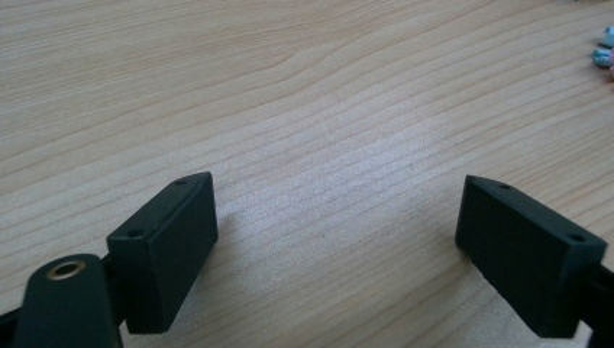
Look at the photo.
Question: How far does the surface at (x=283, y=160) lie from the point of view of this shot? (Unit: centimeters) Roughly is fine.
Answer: 12 centimeters.

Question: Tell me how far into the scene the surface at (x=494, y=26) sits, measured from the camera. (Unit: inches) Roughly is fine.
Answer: 6 inches.

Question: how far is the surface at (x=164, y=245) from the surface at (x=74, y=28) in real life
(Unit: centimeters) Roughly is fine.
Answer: 14 centimeters.

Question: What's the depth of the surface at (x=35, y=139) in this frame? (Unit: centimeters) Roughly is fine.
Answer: 12 centimeters.

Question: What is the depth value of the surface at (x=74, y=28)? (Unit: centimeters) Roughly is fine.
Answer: 15 centimeters.

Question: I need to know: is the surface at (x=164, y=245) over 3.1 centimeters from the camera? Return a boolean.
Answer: True

